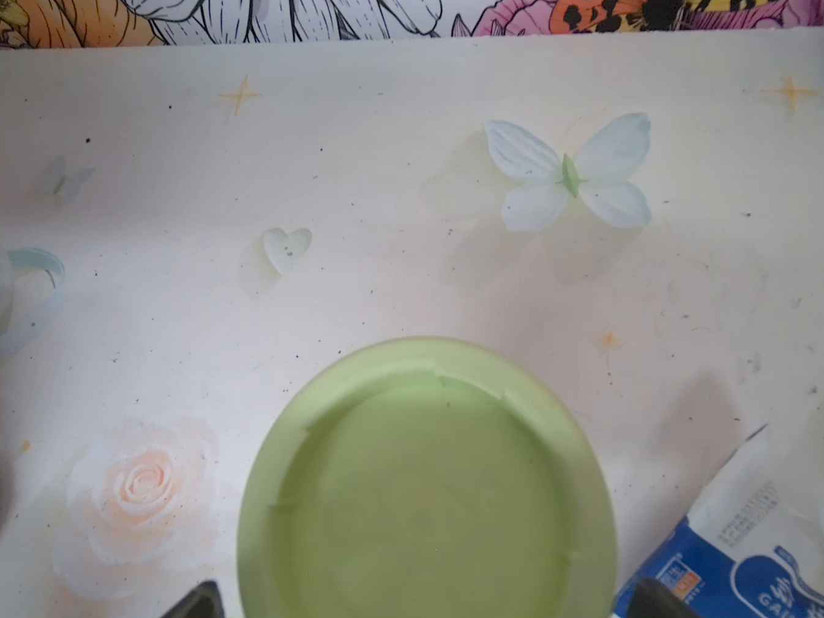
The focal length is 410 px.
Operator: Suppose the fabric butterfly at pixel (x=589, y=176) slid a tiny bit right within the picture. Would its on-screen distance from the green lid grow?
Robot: yes
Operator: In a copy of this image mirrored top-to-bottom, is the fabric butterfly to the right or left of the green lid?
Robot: right
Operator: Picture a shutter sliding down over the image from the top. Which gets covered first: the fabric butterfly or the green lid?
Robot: the fabric butterfly
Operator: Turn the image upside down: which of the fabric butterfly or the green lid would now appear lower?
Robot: the fabric butterfly
